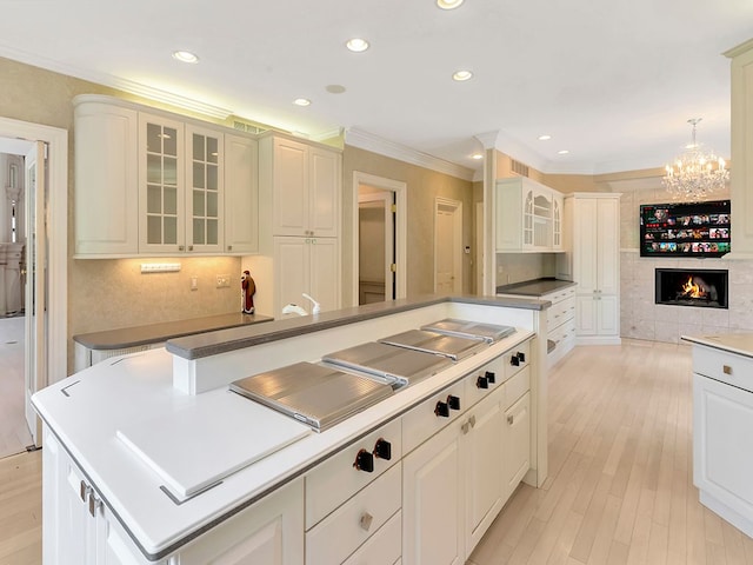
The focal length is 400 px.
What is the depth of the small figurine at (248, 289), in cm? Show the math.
Endpoints: (248, 270), (248, 314)
Actual size ≈ 40.5 cm
Size in the image = 314 - 270 = 44 px
Depth = focal length × actual size / size in the image = 400 × 40.5 / 44 = 368.2 cm
